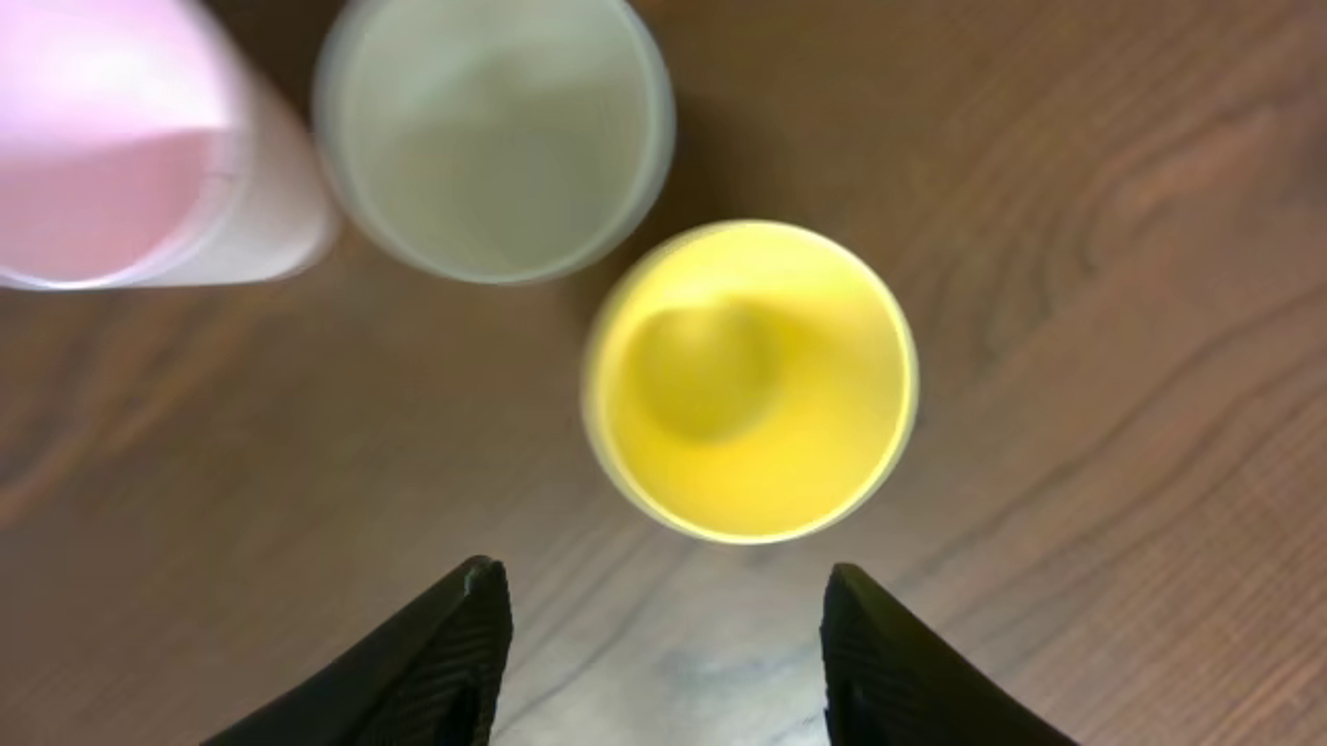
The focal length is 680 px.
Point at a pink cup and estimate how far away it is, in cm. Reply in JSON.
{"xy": [162, 193], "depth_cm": 21.9}
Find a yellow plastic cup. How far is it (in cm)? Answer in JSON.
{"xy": [749, 403], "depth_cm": 24.0}
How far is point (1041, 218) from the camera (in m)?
0.248
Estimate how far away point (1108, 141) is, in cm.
24.9
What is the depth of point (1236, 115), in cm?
25.1
